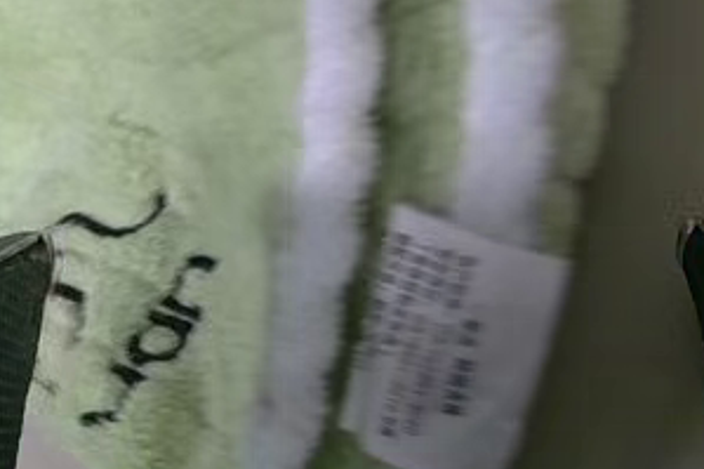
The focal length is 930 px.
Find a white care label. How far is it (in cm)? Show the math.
Position in the image: (460, 338)
Edges: (364, 325), (538, 378)
Size in the image = √((538 - 364)² + (378 - 325)²) = 182 px
True size ≈ 1.8 cm
Depth = focal length · true size / size in the image = 930 · 1.8 / 182 = 9.2 cm
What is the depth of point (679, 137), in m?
0.101
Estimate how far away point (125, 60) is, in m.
0.137
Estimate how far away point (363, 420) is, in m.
0.095
